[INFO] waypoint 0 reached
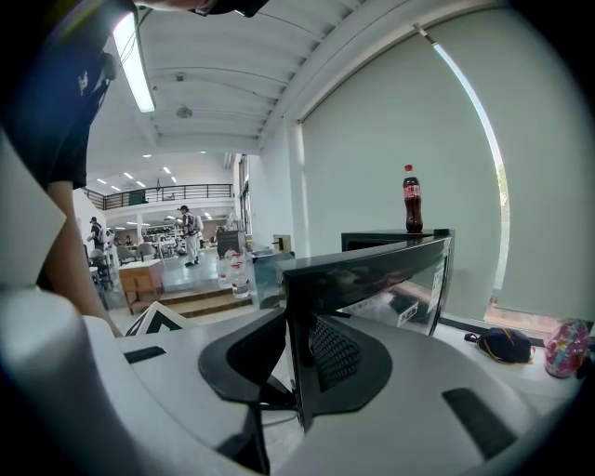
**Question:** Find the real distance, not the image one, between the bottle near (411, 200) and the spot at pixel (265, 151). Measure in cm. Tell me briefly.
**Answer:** Around 255 cm, point to point.

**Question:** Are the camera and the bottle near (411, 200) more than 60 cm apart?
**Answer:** No

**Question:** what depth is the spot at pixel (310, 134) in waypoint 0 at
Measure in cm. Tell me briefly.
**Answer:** Approximately 147 cm.

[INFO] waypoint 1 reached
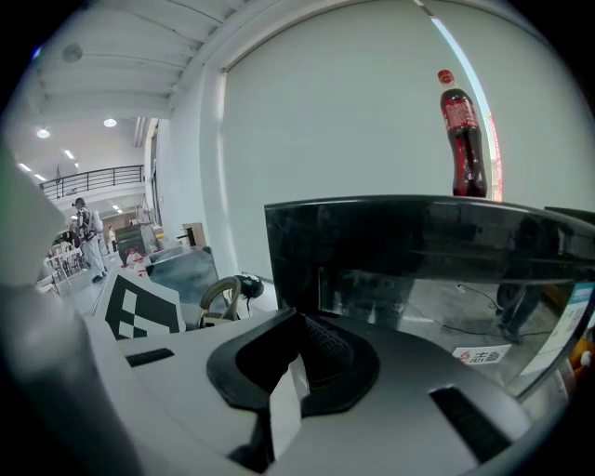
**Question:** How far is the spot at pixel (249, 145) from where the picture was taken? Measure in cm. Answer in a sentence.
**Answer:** The camera is 84 cm from the spot at pixel (249, 145).

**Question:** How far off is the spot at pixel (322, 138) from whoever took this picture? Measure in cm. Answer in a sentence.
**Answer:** It's roughly 61 cm from the lens.

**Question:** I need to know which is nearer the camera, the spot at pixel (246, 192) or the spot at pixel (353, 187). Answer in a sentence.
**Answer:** The spot at pixel (353, 187) is nearer.

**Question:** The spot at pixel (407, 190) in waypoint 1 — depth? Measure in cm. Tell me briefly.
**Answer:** Close to 49 cm.

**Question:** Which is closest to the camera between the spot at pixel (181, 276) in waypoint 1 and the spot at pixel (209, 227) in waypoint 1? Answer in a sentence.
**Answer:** The spot at pixel (181, 276) in waypoint 1 is in front.

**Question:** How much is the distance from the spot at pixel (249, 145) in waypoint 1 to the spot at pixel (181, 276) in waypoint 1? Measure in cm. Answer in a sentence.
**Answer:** It's about 104 cm.

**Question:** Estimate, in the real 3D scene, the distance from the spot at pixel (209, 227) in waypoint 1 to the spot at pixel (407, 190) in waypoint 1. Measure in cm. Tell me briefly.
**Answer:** Looks like 129 cm.

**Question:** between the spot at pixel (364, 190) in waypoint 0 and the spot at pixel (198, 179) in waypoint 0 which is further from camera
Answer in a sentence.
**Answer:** My answer is the spot at pixel (198, 179) in waypoint 0.

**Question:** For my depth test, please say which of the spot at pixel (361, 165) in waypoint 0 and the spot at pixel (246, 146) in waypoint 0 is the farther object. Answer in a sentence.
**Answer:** The farther one is the spot at pixel (246, 146) in waypoint 0.

